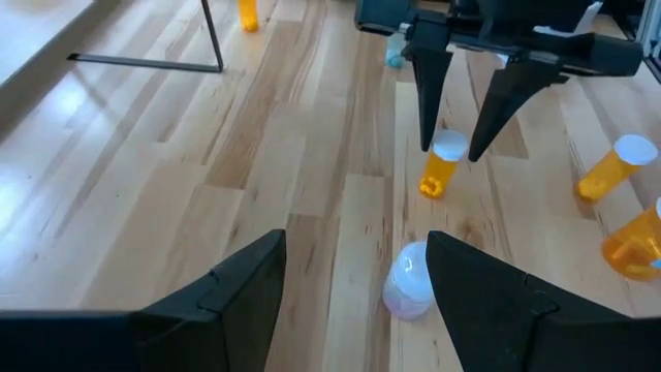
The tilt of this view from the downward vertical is 36 degrees.
